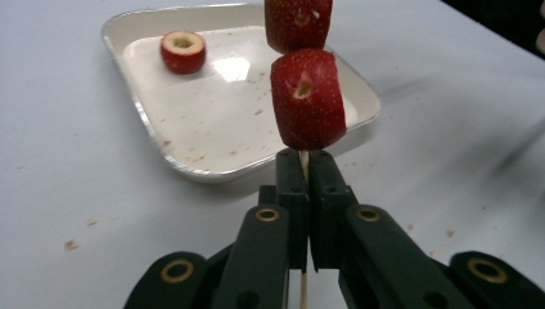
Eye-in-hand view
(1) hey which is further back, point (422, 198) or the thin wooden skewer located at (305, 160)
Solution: Point (422, 198).
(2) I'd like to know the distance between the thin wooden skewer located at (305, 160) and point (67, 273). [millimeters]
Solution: About 102 millimeters.
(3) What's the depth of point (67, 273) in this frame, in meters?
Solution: About 0.107 meters.
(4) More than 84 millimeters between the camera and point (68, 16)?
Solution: Yes.
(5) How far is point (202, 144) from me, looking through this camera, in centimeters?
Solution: About 15.6 centimeters.
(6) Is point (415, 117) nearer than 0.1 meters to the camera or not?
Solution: No.
